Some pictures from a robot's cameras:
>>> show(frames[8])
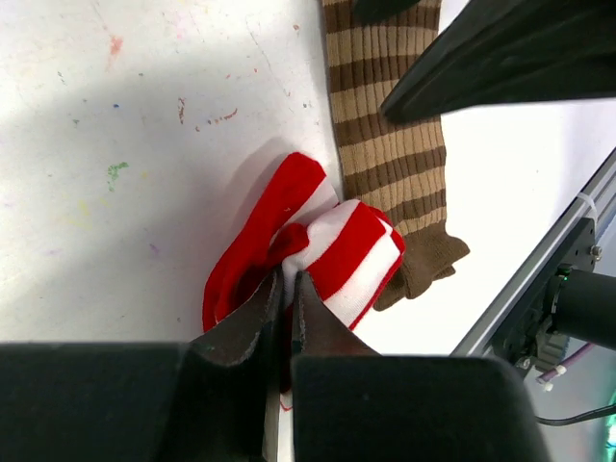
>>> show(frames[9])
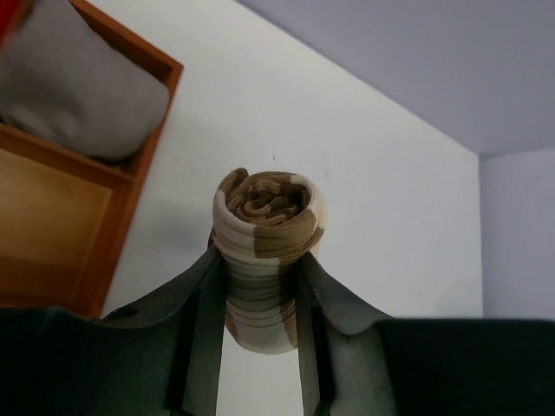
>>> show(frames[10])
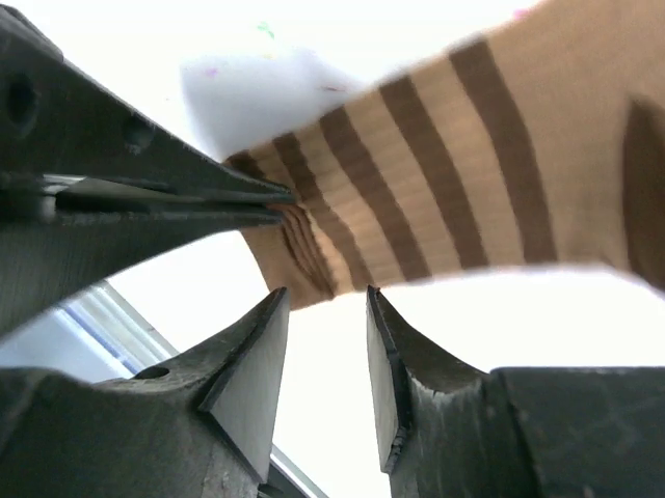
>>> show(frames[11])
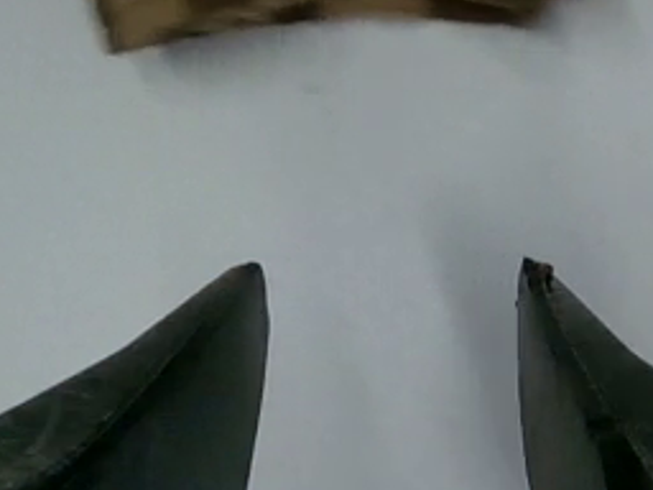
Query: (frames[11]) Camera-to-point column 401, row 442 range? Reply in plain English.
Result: Maybe 24.2 cm.
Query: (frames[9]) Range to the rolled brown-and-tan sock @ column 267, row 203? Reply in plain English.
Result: About 13.2 cm from the camera.
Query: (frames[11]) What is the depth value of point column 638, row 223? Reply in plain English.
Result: Estimated at 21.4 cm.
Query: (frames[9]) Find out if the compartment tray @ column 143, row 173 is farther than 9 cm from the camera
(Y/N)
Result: Y
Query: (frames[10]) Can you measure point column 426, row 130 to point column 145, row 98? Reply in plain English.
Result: I get 12.4 cm.
